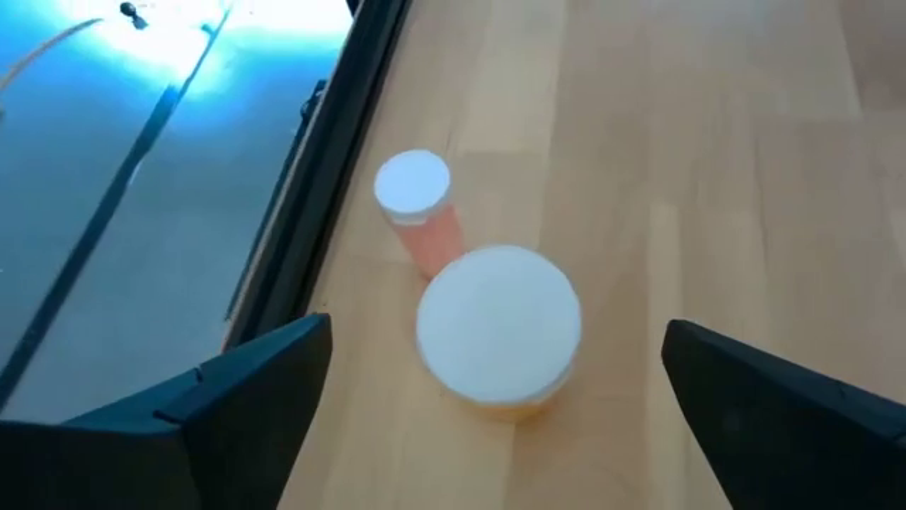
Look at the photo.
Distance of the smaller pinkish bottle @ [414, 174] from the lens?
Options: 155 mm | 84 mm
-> 155 mm
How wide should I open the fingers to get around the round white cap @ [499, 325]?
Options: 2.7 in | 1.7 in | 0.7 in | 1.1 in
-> 1.7 in
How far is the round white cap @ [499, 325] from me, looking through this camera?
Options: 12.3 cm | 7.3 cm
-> 12.3 cm
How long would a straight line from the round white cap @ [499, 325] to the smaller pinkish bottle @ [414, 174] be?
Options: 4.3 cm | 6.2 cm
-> 6.2 cm
